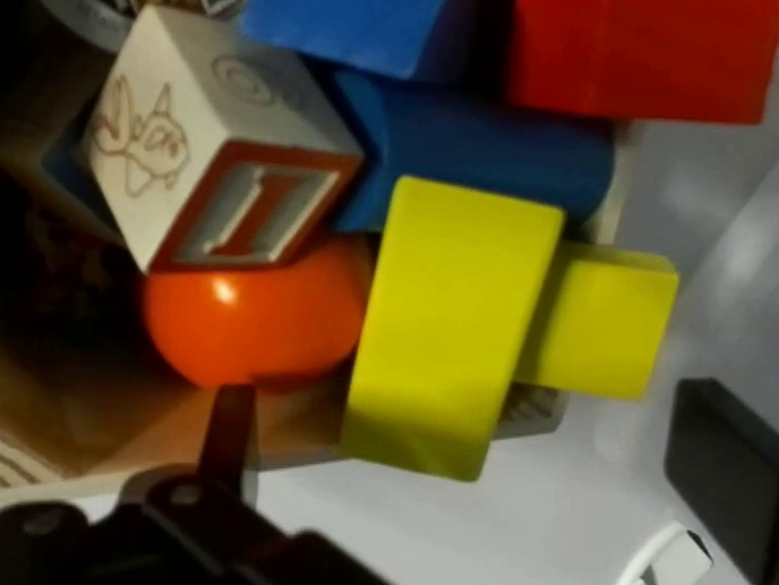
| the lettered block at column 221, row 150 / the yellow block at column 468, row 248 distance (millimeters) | 49 |
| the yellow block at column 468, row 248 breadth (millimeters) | 29 |
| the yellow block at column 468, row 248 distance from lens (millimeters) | 143 |
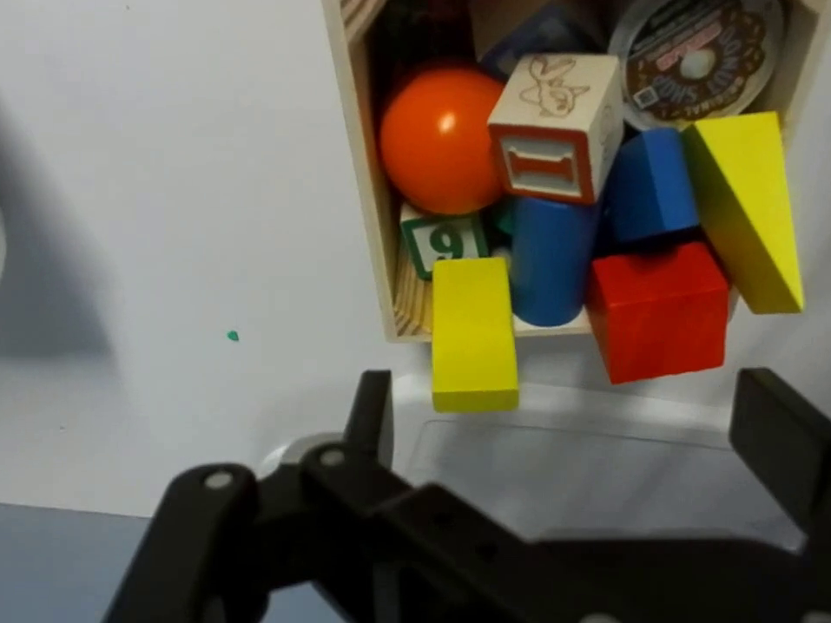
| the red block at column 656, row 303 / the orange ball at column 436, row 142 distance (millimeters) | 84 |
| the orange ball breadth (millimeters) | 35 |
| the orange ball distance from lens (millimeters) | 191 |
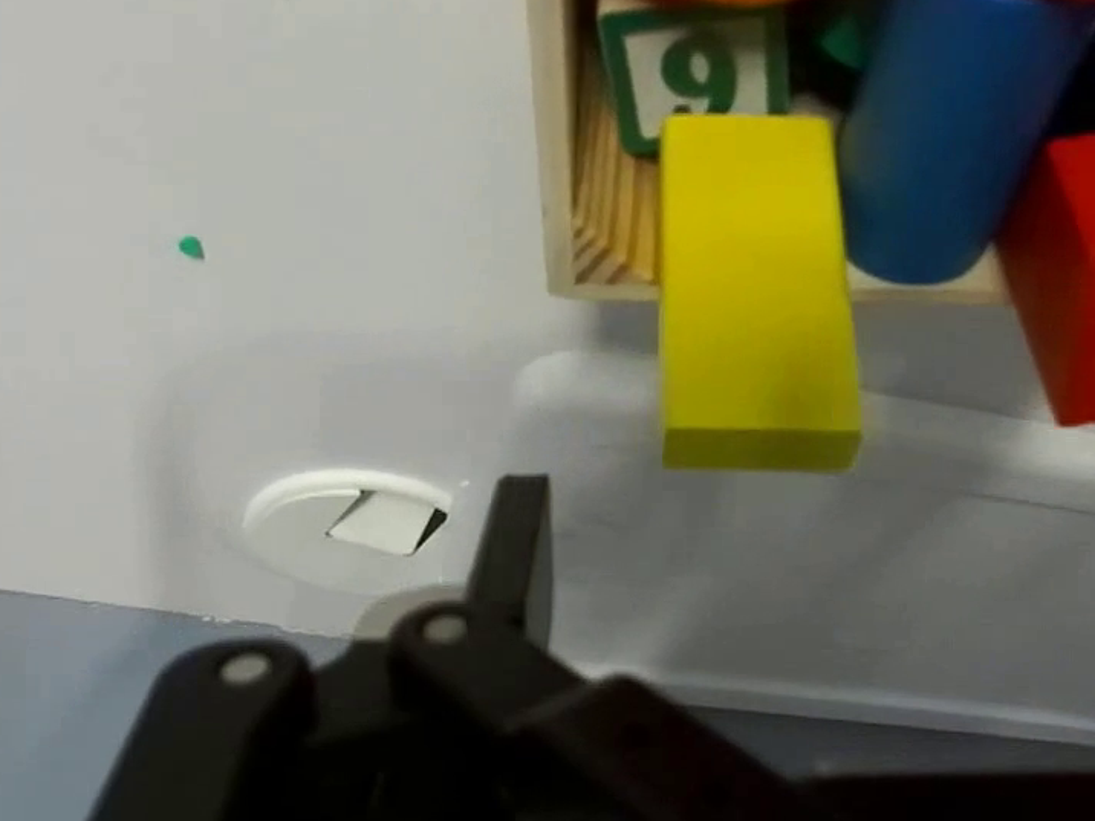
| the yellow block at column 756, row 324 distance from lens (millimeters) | 170 |
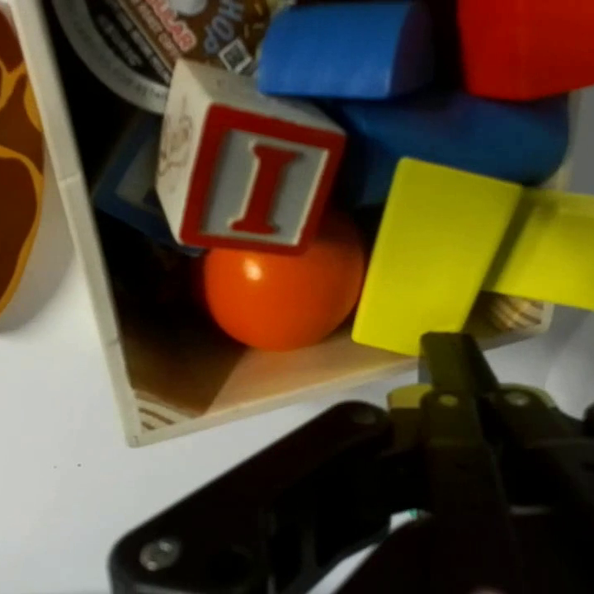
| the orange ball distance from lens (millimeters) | 157 |
